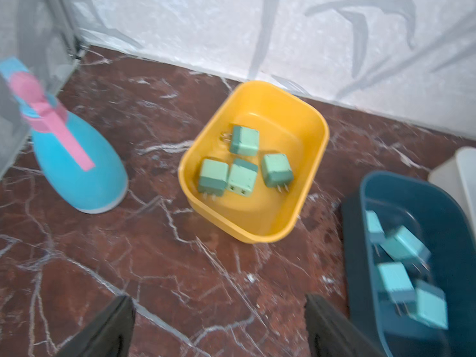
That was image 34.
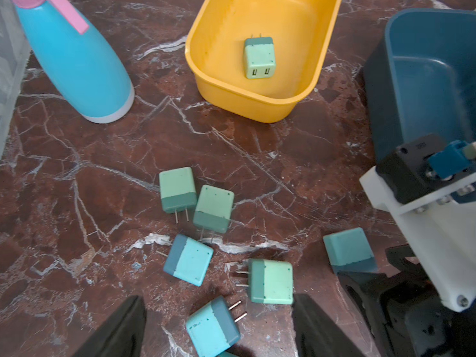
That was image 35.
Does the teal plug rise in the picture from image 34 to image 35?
Yes
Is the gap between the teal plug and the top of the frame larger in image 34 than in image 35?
Yes
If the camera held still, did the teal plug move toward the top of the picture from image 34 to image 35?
Yes
